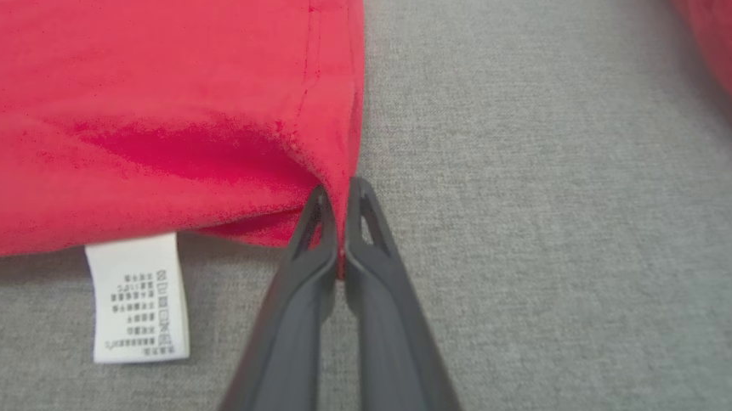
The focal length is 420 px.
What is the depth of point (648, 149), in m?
0.139
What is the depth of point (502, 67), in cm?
16.6
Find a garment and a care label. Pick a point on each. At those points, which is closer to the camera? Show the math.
Garment: at (45, 70), depth ~ 16.5 cm
Care label: at (138, 296), depth ~ 10.5 cm
Depths: 10.5 < 16.5
Closer to the camera: care label
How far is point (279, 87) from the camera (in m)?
0.148
